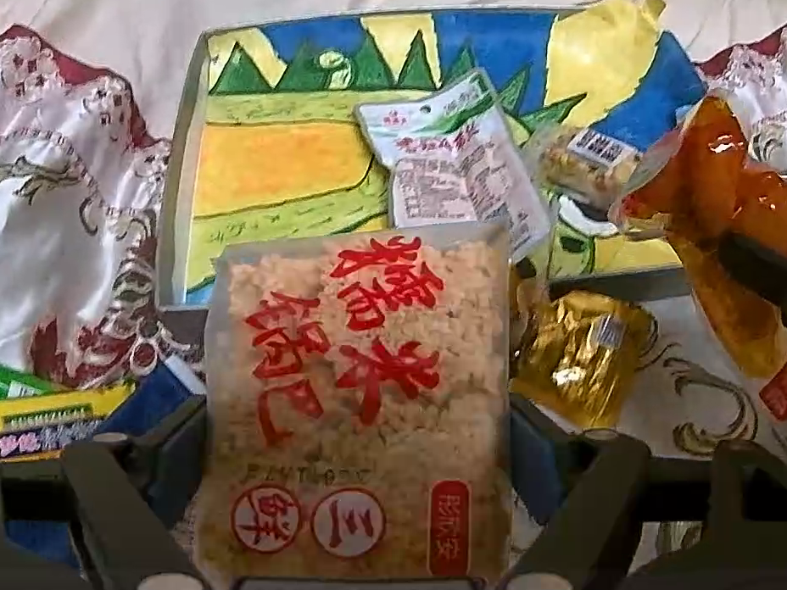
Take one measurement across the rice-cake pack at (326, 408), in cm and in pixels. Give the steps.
True size ≈ 7.1 cm
Opposite edges: (206, 408), (508, 409)
Apparent size = √((508 - 206)² + (409 - 408)²) = 302 px
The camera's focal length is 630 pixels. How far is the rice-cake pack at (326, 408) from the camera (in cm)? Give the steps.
Depth = focal length × true size / apparent size = 630 × 7.1 / 302 = 14.8 cm
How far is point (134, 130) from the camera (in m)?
0.414
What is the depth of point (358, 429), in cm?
13.8
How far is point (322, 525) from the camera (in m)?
0.129
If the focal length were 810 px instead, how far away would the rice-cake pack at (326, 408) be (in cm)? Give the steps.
Depth = focal length × true size / apparent size = 810 × 7.1 / 302 = 19.0 cm
